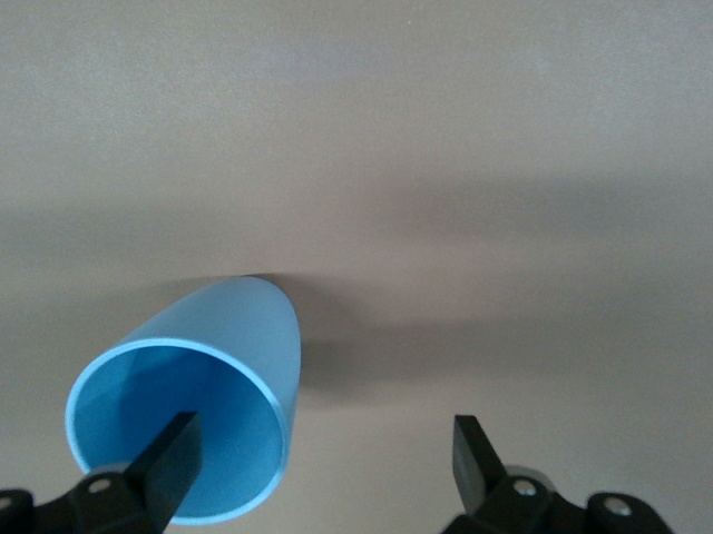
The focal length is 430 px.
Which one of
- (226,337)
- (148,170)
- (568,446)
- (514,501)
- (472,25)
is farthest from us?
(568,446)

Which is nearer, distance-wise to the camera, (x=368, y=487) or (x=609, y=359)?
(x=609, y=359)

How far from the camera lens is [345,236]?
0.235 metres

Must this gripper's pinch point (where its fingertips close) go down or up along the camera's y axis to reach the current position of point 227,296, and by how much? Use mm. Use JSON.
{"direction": "up", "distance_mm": 47}

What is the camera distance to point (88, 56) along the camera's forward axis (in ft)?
0.682

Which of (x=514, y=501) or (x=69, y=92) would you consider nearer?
(x=514, y=501)

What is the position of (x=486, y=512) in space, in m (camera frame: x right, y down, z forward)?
(0.028, 0.054, 0.094)

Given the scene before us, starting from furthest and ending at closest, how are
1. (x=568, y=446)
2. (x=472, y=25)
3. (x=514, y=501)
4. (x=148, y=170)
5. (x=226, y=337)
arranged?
1. (x=568, y=446)
2. (x=148, y=170)
3. (x=472, y=25)
4. (x=226, y=337)
5. (x=514, y=501)

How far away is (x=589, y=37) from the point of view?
20.5 centimetres

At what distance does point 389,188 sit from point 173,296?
0.448 ft

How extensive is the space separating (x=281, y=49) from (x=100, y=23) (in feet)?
0.283

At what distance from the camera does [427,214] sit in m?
0.231

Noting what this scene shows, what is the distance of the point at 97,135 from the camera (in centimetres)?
21.9

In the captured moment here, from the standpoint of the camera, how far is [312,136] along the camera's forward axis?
0.219m

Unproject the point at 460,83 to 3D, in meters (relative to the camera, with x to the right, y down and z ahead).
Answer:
(0.050, -0.091, 0.211)

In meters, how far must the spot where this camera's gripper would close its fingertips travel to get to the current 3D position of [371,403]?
0.107

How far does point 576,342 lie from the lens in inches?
9.99

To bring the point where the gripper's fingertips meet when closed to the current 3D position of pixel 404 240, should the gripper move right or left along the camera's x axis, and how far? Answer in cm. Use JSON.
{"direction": "right", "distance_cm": 3.6}

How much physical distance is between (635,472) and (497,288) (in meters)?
0.167

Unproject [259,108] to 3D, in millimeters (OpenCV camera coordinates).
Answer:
(-50, -80, 215)

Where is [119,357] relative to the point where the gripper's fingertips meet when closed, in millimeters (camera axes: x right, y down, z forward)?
(-82, -25, 2)

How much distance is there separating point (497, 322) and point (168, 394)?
179 millimetres

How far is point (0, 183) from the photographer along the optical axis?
22.6cm

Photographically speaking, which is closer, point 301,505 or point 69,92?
point 69,92

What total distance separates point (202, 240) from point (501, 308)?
17.3 centimetres

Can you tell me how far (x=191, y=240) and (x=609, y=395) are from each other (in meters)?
0.266

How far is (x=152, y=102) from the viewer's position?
0.214m
